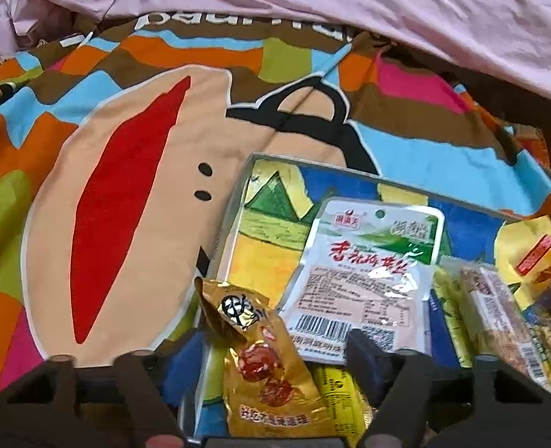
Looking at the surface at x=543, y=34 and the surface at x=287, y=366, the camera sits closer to the surface at x=287, y=366.
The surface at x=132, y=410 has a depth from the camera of 6.6 cm.
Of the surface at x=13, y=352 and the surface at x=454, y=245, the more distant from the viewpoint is the surface at x=454, y=245.
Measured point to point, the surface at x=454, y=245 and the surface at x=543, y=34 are 43.9 cm apart.
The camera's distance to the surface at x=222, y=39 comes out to 44.5 cm.
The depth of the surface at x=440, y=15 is 47.6 cm.
